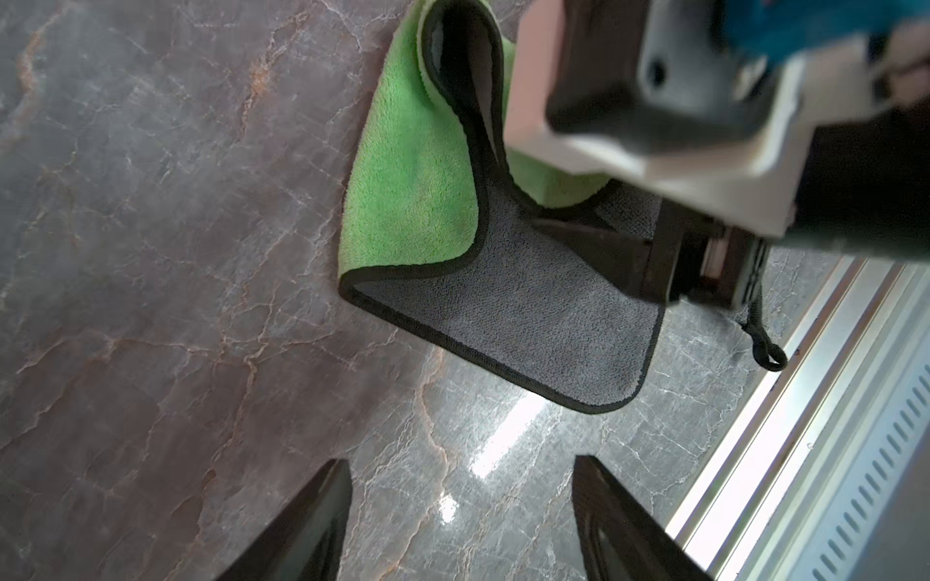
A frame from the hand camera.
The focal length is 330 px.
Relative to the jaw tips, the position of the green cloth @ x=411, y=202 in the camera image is higher.
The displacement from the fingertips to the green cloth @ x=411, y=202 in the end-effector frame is 30 mm to the left, 42 mm up and 135 mm forward.
